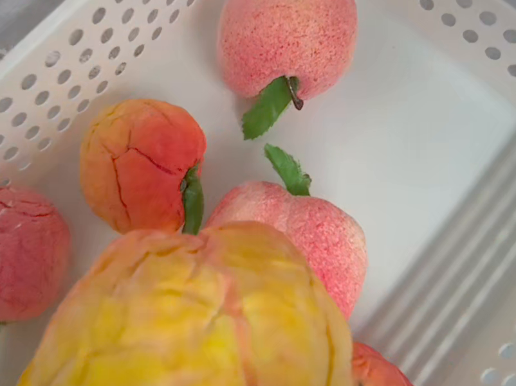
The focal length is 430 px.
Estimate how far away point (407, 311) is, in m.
0.232
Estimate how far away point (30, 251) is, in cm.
19.7
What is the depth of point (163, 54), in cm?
26.1
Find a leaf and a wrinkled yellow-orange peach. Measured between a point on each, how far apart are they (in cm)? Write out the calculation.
Leaf: pixel (285, 164), depth ≈ 19.2 cm
Wrinkled yellow-orange peach: pixel (144, 143), depth ≈ 20.1 cm
Gap in the image plane ≈ 6.4 cm
Depth gap = 20.1 − 19.2 = 0.9 cm
Distance = √(gap in the image plane² + depth gap²) = √(6.4² + 0.9²) = 6.5 cm
